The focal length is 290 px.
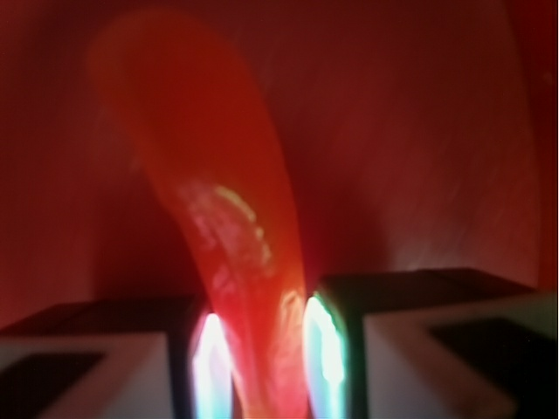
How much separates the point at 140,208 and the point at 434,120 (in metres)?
0.072

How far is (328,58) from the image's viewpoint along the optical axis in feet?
0.203

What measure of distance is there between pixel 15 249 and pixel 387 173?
0.091 meters

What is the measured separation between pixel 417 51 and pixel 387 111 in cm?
1.6

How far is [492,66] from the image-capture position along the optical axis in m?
0.065

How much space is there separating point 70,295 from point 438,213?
95mm

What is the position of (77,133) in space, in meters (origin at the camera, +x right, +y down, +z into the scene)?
(-0.041, -0.017, 0.060)

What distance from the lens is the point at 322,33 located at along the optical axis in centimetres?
6.0

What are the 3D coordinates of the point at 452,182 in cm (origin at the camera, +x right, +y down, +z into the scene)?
(4.8, -0.8, 7.1)

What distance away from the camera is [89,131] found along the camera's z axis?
0.197ft

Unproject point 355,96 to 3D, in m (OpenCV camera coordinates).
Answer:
(0.020, -0.027, 0.064)

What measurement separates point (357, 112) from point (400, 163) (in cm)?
1.6

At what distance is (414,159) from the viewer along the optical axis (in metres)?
0.069

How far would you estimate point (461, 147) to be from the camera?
2.73 inches

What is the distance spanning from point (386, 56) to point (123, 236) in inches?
2.87

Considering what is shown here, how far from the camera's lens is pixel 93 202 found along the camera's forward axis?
0.209 feet

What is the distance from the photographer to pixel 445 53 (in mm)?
64

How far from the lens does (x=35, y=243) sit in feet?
0.212
